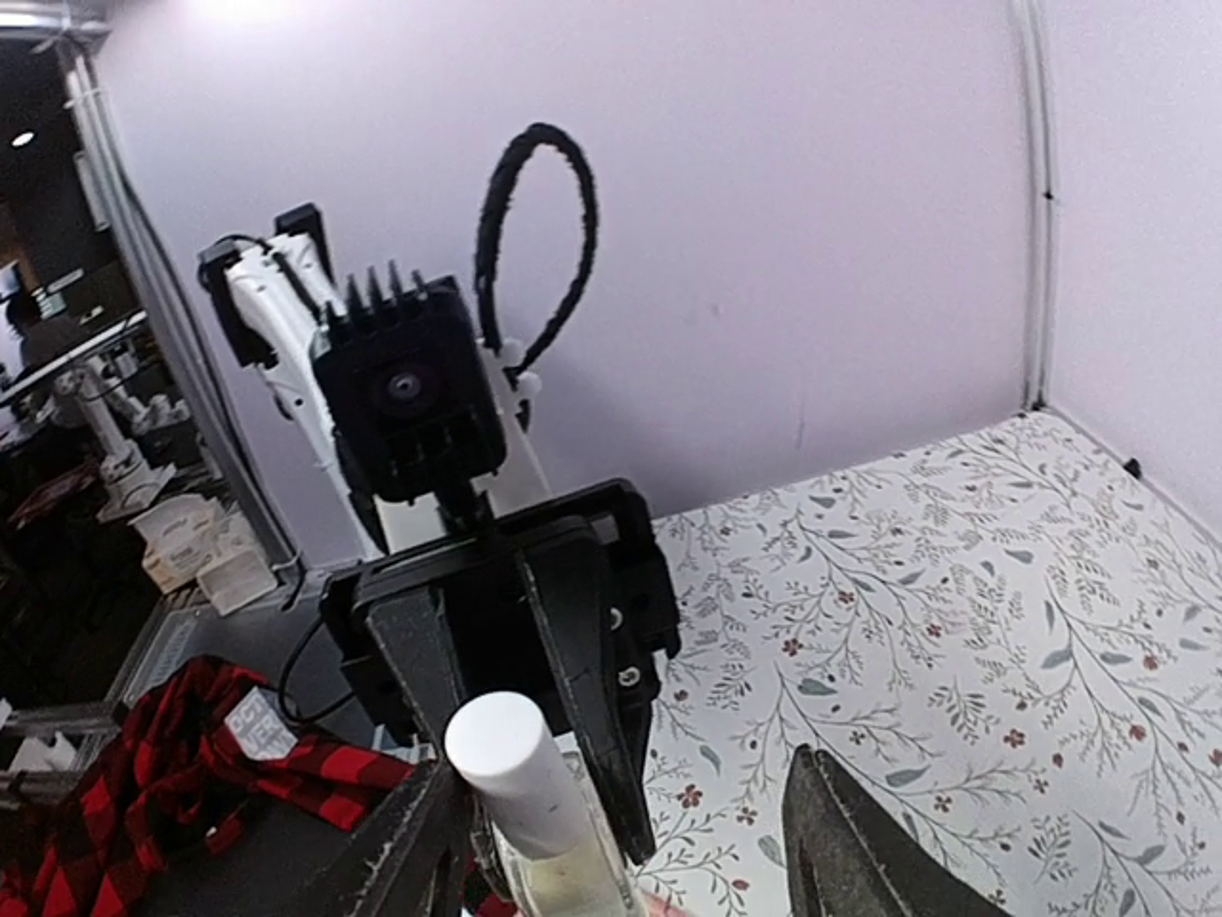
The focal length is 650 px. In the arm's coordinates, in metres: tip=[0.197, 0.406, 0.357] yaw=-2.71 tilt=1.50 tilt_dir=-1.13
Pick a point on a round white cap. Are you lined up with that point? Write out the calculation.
Round white cap: at (503, 749)
Going straight down, the gripper lands: below the image
Gap right in the image ~ -0.013 m
Gap up in the image ~ -0.003 m
Image right, in the arm's axes = (cos(yaw), sin(yaw)) = (cos(-2.71), sin(-2.71)) = (-0.908, -0.418)
Image up, in the arm's axes = (-sin(yaw), cos(yaw)) = (0.418, -0.908)
Move = gap right * image right + gap up * image up = -0.013 * (-0.908, -0.418) + (-0.003) * (0.418, -0.908) = (0.011, 0.008) m
Target = tip + move = (0.197, 0.406) + (0.011, 0.008) = (0.208, 0.414) m
Distance to move = sqrt(0.011**2 + 0.008**2) = 0.014 m
Lined up (within 0.02 m)? 0.014 < 0.02, so yes
